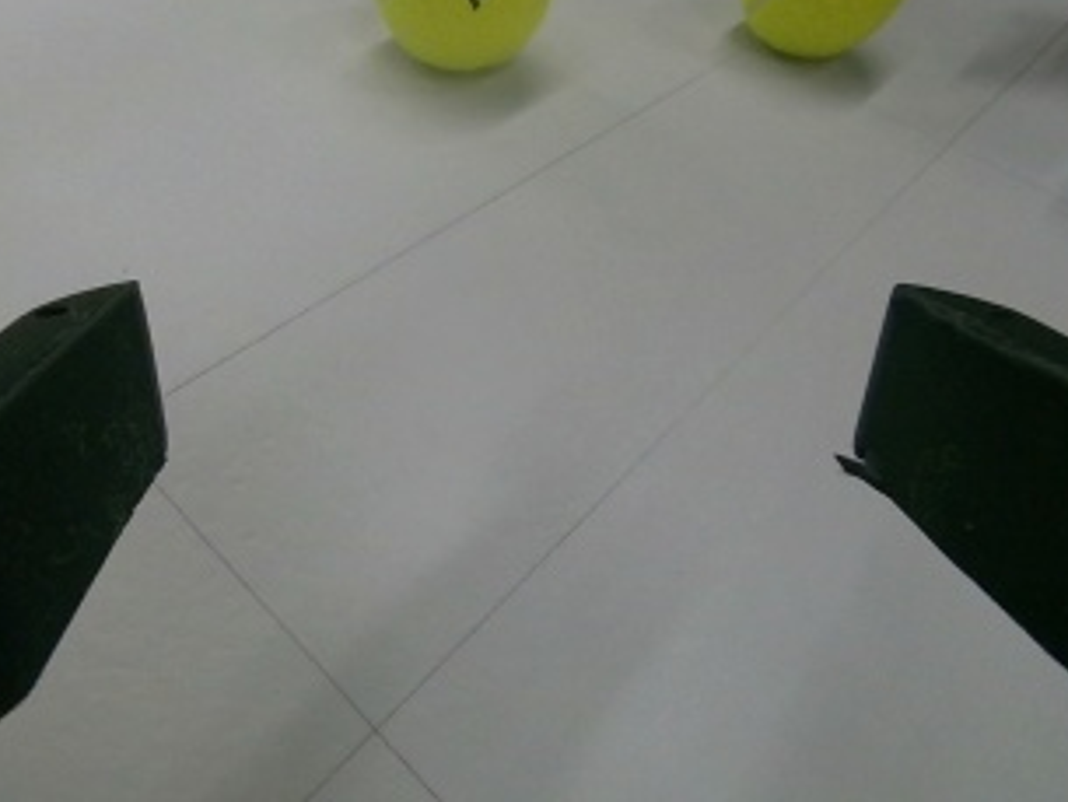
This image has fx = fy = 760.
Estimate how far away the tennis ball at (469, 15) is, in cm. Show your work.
Actual span ≈ 5.5 cm
Endpoints: (383, 15), (541, 15)
Span in the image = 541 - 383 = 158 px
Distance = focal length * actual span / span in the image = 760 * 5.5 / 158 = 26.5 cm
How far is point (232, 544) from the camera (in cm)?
15.9
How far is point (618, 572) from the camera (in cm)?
16.5
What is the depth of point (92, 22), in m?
0.288
